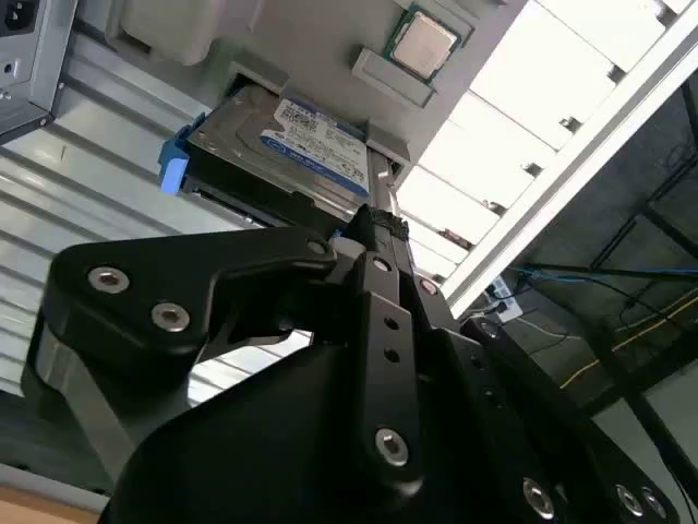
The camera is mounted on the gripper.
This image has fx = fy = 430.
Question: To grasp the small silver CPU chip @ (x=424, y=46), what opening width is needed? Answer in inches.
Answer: 1.5

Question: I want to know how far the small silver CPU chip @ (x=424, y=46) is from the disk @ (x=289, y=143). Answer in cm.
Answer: 12.2

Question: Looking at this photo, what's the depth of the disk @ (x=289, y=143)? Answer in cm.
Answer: 21.3

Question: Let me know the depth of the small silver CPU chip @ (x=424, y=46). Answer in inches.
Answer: 10.6

